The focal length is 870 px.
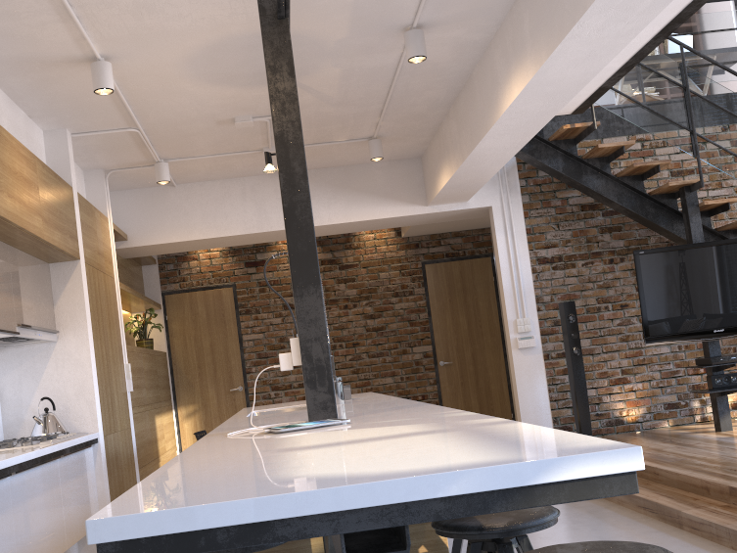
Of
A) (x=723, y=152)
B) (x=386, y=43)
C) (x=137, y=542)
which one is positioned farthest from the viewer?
(x=723, y=152)

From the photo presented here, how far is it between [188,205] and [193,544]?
6.62 meters

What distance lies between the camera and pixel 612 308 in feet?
25.8

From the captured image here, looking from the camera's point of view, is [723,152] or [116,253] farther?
[116,253]

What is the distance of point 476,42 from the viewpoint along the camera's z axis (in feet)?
16.9

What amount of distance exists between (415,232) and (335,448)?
24.7ft

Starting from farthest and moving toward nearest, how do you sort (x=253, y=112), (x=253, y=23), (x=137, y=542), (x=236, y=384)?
(x=236, y=384), (x=253, y=112), (x=253, y=23), (x=137, y=542)

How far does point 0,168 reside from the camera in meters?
4.15

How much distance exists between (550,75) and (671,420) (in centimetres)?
440

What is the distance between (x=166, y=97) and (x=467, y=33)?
1.85 meters

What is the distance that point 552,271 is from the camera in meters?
7.85

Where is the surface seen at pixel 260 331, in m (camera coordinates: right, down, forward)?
(-1.16, 0.59, 9.30)

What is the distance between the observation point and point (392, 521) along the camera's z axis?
49.5 inches

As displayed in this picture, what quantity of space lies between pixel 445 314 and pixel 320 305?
661cm

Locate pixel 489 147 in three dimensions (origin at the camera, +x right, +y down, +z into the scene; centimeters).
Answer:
(81, -86, 588)

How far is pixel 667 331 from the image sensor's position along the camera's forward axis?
691cm

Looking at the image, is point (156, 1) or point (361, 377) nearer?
point (156, 1)

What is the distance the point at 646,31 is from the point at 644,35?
7cm

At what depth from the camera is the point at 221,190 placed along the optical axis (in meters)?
7.67

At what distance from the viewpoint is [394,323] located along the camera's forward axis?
9443 millimetres

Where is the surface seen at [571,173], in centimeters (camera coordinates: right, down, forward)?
(172, -87, 748)

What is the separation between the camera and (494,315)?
9.54 m

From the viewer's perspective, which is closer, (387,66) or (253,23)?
(253,23)
